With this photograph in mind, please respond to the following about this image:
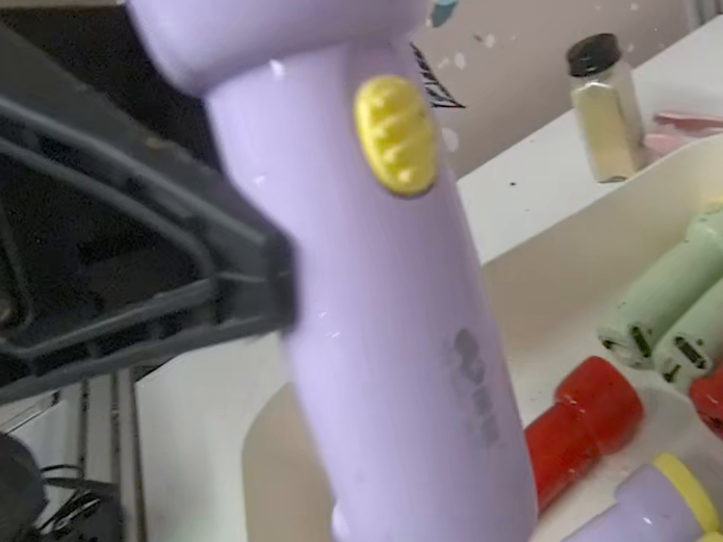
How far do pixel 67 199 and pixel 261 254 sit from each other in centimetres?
5.8

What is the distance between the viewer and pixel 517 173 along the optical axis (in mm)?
665

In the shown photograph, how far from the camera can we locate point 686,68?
671 mm

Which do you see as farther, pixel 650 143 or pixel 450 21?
pixel 450 21

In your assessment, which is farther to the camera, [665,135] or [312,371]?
[665,135]

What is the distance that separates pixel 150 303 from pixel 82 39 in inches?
2.44

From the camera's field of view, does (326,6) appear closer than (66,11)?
Yes

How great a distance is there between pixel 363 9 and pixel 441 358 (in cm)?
4.9

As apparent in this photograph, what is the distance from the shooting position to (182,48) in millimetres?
109

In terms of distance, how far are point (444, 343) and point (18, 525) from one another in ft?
1.276

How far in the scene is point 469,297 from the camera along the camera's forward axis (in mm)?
113

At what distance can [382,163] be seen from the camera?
4.19 inches

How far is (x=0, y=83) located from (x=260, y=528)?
0.892 feet

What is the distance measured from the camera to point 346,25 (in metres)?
0.105

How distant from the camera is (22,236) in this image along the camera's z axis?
0.480ft

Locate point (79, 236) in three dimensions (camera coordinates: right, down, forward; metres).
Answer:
(-0.052, -0.005, 0.151)

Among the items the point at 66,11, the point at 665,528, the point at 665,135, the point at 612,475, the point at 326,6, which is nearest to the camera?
the point at 326,6

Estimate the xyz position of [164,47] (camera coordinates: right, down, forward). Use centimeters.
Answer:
(-2.6, -2.9, 11.1)

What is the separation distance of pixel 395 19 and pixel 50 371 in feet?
0.300

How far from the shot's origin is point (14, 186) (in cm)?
14.5

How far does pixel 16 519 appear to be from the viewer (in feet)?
1.387

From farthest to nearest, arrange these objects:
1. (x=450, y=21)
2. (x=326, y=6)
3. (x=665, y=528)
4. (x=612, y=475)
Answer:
(x=450, y=21), (x=612, y=475), (x=665, y=528), (x=326, y=6)

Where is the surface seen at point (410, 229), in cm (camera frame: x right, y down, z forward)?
(0.8, -0.6, 10.8)
